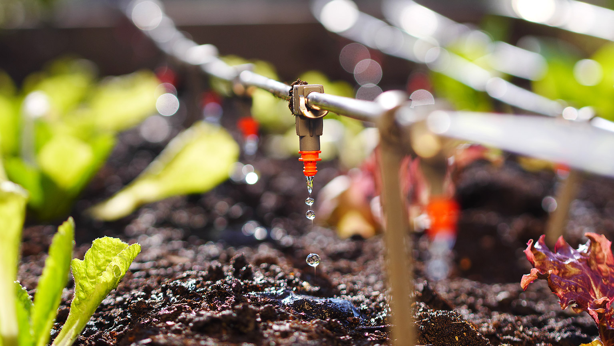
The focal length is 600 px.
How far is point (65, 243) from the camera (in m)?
0.195
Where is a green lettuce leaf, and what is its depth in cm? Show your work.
Location: (177, 170)
Edges: (96, 217), (232, 138)
Apparent span = √((232 - 96)² + (217 - 138)²) = 157 px
Real span ≈ 8.6 cm
Distance = focal length × real span / apparent span = 600 × 8.6 / 157 = 32.9 cm
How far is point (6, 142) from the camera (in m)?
0.424
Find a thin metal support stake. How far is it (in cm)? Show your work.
Location: (562, 206)
Edges: (549, 246), (574, 169)
Apparent span = √((574 - 549)² + (246 - 169)²) = 81 px
Real span ≈ 4.1 cm
Distance = focal length × real span / apparent span = 600 × 4.1 / 81 = 30.4 cm
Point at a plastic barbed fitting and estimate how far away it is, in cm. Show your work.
Location: (307, 125)
Edges: (304, 84), (311, 175)
Apparent span = √((311 - 304)² + (175 - 84)²) = 91 px
Real span ≈ 3.0 cm
Distance = focal length × real span / apparent span = 600 × 3.0 / 91 = 19.8 cm
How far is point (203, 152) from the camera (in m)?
0.323
